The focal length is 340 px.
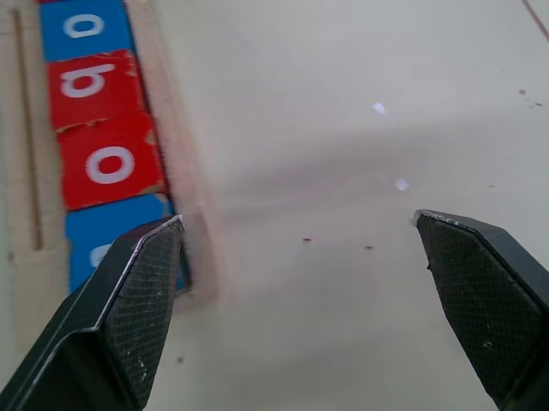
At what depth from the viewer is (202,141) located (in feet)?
0.428

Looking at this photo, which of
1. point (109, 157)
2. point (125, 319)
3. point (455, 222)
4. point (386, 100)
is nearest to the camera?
point (125, 319)

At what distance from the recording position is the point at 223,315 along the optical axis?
4.18 inches

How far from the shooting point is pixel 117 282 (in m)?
0.062

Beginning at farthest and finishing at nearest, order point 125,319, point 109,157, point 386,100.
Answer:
point 386,100 > point 109,157 > point 125,319

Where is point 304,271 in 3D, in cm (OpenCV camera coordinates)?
(1.2, 2.2, 11.4)

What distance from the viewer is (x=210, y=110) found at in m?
0.136

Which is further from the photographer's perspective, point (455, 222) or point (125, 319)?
point (455, 222)

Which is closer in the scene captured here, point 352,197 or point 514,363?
point 514,363

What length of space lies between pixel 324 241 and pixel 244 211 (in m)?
0.030

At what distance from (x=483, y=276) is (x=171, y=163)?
0.329ft

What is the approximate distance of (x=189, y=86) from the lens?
0.140m

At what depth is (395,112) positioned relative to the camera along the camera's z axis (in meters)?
0.140

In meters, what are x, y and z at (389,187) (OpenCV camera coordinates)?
(0.045, -0.007, 0.127)

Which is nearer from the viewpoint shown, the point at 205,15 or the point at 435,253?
the point at 435,253

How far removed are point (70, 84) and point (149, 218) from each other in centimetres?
6.3

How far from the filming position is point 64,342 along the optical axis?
0.173 feet

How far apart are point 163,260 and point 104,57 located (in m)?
0.091

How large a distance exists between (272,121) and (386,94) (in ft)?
0.168

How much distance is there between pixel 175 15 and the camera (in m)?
0.153

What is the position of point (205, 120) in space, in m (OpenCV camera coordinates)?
(-0.026, -0.034, 0.134)

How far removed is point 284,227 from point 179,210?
0.121 feet

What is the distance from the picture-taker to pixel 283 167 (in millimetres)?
129
